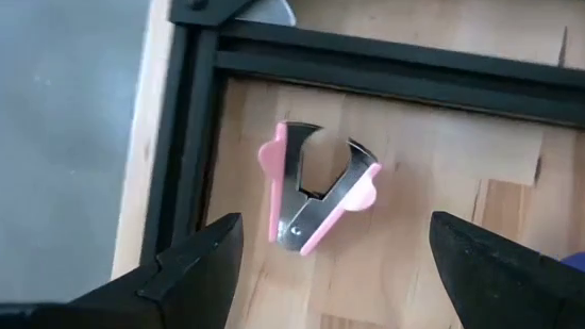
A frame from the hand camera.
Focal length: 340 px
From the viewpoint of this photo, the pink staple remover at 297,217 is 145 millimeters away.
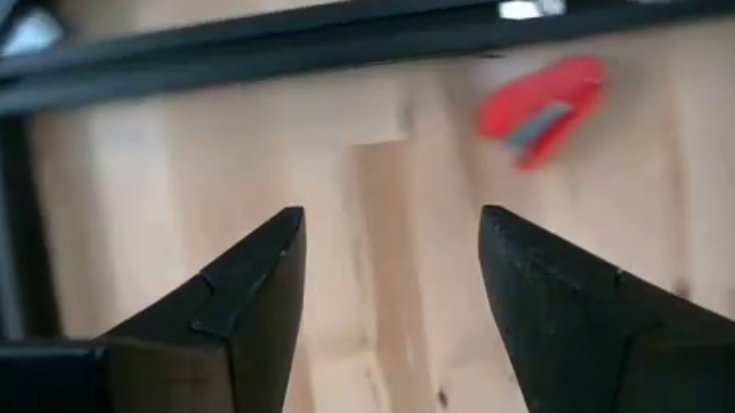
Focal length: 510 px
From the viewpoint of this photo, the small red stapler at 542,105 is 158 millimeters away.
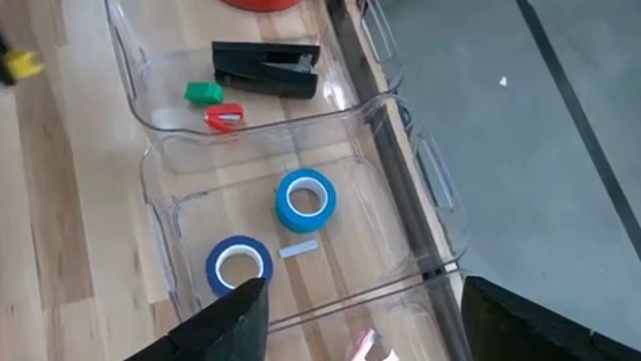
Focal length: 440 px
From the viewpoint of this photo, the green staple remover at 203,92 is 464 millimeters away.
